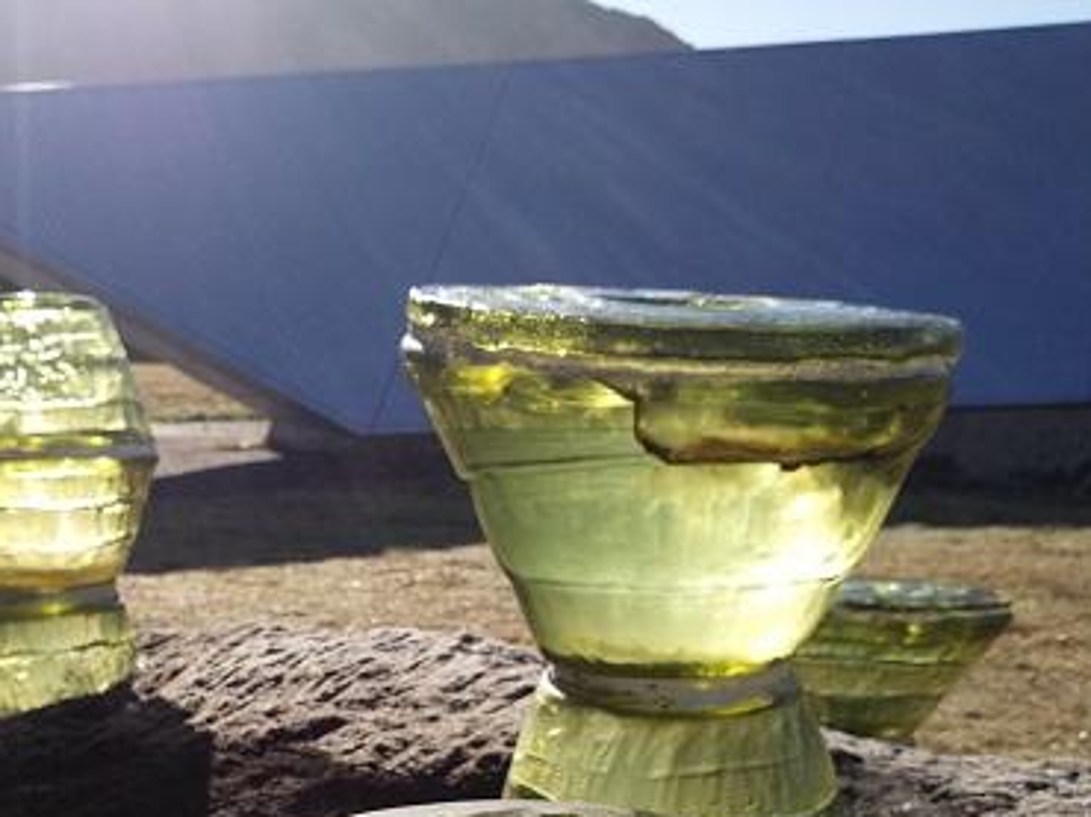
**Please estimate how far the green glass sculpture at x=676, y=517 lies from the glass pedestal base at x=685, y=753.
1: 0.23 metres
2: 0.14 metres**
2

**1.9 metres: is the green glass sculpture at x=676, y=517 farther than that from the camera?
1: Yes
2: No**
2

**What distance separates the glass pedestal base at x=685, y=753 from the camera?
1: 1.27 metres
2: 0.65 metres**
1

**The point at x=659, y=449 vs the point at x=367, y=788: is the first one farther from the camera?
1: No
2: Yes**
1

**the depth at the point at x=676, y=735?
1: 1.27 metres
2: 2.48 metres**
1

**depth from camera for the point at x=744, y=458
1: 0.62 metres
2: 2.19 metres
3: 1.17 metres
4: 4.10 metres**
3

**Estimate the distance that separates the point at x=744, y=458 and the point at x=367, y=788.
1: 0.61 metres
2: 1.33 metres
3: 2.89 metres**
1

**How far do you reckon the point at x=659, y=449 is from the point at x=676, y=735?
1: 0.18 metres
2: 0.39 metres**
1

